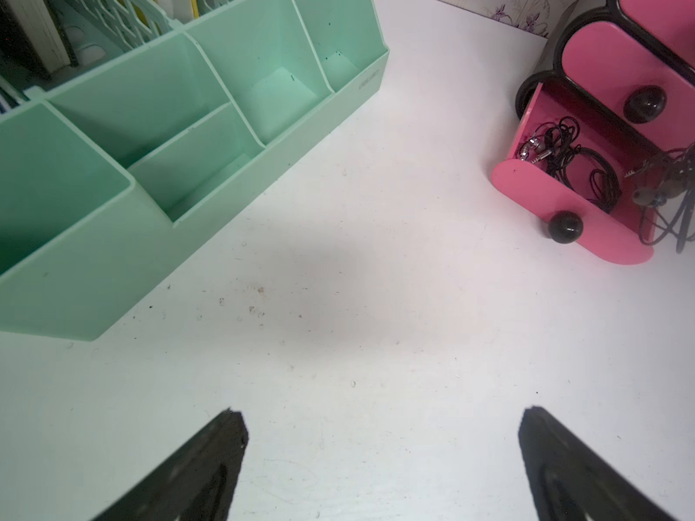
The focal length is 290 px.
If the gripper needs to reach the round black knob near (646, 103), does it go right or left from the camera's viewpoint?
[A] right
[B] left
[A]
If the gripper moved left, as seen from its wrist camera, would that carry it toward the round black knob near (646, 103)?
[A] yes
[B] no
[B]
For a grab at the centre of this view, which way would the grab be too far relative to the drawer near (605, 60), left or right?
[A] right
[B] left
[B]
